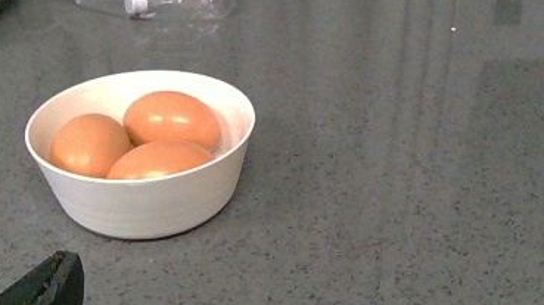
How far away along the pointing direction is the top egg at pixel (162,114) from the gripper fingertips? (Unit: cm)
21.6 cm
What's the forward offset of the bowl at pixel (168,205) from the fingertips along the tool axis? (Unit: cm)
14.6 cm
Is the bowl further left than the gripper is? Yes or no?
yes
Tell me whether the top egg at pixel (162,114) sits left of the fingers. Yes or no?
yes
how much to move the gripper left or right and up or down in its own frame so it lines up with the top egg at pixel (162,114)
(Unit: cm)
left by 6.5 cm; down by 8.2 cm
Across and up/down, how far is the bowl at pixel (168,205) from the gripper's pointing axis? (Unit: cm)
left by 5.3 cm; down by 9.4 cm
